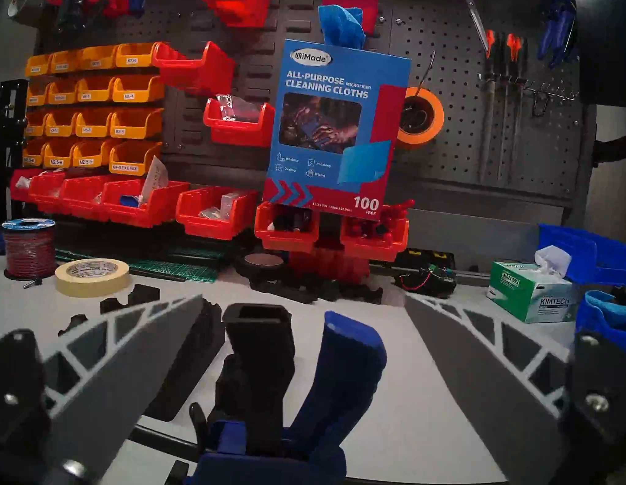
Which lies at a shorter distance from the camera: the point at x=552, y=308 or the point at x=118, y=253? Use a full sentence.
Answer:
The nearer to the camera, of the point at x=552, y=308 and the point at x=118, y=253, is the point at x=552, y=308.
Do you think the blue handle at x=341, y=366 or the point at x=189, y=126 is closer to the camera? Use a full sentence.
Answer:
Comparing the blue handle at x=341, y=366 with the point at x=189, y=126, the nearer to the camera is the blue handle at x=341, y=366.
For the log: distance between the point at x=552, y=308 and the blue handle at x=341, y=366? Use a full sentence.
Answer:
Measured in 3D, the distance from the point at x=552, y=308 to the blue handle at x=341, y=366 is 549 millimetres.
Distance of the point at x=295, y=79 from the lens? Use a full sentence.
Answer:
As far as I can tell, the point at x=295, y=79 is 396 millimetres from the camera.
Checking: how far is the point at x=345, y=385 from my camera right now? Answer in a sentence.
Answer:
The distance between the camera and the point at x=345, y=385 comes out to 132 millimetres.
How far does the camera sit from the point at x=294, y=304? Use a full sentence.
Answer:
Seen from the camera, the point at x=294, y=304 lies at a depth of 483 millimetres.
